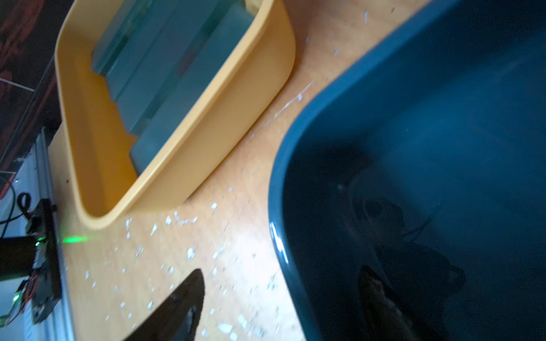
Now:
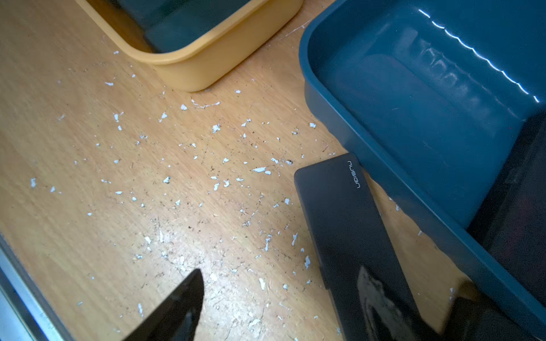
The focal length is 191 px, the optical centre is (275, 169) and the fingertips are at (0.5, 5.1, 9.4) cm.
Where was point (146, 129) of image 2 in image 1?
[142, 241]
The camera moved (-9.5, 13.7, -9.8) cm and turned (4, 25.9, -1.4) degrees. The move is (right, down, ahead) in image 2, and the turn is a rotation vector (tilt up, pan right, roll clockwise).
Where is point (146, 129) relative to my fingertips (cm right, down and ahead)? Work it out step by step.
In image 1: (142, 241)
Lens distortion: small
With the camera's turn undone = (142, 241) rotated by (-4, -25.9, 1.4) degrees = (-85, 307)
Parallax in x = -85 − 146 = -231 px
Pixels from centre = -85 − 275 = -360 px
Depth = (focal length × move right − pixels from centre × move ahead) ÷ parallax = (191 × (-9.5) − (-360) × (-9.8)) ÷ (-231) = (-1814.5 − 3528) ÷ (-231) = -5342.5 ÷ (-231) = 23.1 cm
Right of the camera ≈ -15.6 cm
Down from the camera ≈ -4.5 cm
Offset = (right, down, depth) − fingertips = (-15.6, -4.5, 23.1) − (0.5, 5.1, 9.4) = (-16.1, -9.6, 13.7) cm
Between the fingers? no
